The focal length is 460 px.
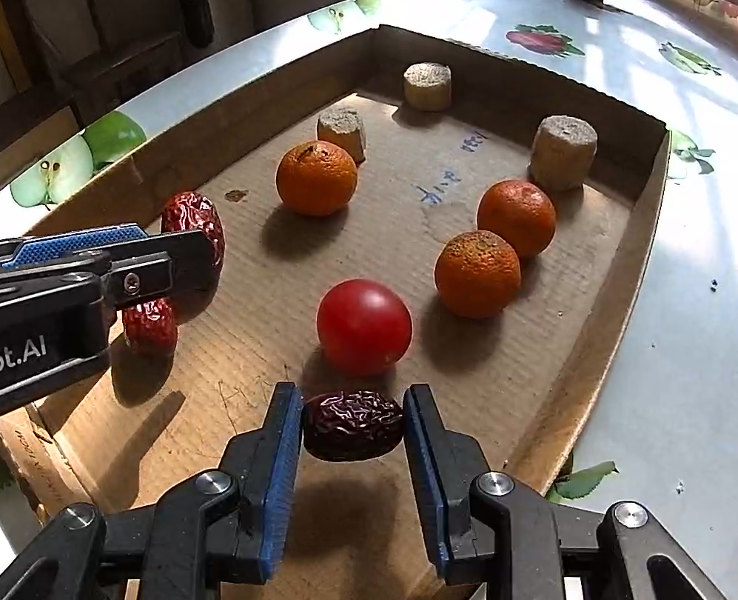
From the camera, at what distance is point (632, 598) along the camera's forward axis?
4.8 cm

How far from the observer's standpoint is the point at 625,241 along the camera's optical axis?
7.17 inches

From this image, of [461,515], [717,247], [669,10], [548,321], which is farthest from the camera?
[669,10]

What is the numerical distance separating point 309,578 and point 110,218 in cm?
17.6

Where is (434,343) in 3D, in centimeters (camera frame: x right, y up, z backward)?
(2.3, -1.5, -16.1)

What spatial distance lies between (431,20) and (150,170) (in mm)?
308

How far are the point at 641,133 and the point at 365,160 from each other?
153mm

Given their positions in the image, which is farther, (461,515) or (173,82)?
(173,82)

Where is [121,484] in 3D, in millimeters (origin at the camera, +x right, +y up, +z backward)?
(-83, -64, -129)

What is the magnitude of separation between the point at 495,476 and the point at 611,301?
3.83 inches

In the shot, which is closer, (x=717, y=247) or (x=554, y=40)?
(x=717, y=247)

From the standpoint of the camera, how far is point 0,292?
55mm

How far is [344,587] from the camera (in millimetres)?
113

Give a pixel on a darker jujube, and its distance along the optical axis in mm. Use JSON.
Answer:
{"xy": [352, 424], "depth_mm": 111}

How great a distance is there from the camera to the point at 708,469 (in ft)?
0.41

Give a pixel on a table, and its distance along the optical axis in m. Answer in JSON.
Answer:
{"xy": [725, 240], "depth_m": 0.192}

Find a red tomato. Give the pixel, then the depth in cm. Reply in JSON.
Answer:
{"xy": [364, 326], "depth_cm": 13.6}

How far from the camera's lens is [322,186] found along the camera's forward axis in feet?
0.60

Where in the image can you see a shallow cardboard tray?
[647,204]

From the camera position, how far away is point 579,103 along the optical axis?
8.53 inches

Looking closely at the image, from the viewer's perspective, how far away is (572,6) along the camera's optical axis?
430mm
